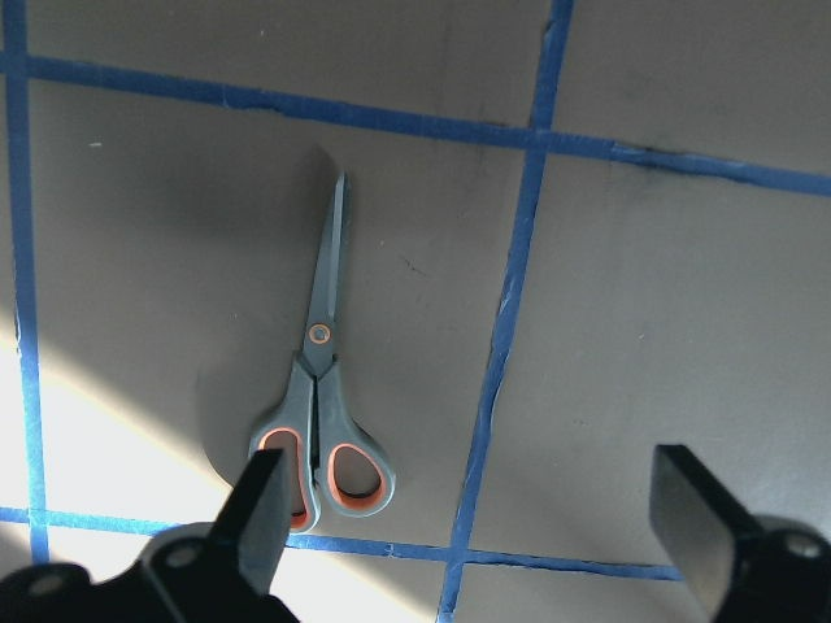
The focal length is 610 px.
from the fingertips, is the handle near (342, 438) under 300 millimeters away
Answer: Yes.
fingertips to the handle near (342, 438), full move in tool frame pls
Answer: Left 59 millimeters; down 61 millimeters; forward 149 millimeters.
